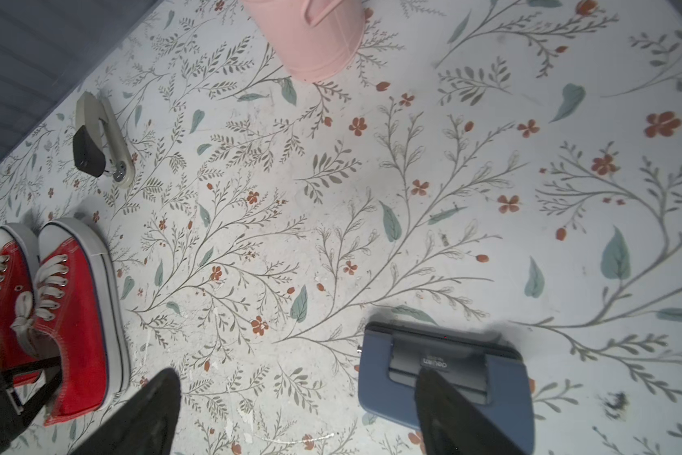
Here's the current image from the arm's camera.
Q: If I wanted my jaws lined up with the red shoe @ <77, 312>, how far would I slide sideways? Roughly is fine.
A: Left 27 cm.
Q: How far should I advance the hand so its fingertips are level with the red shoe @ <77, 312>? Roughly is fine.
A: 19 cm.
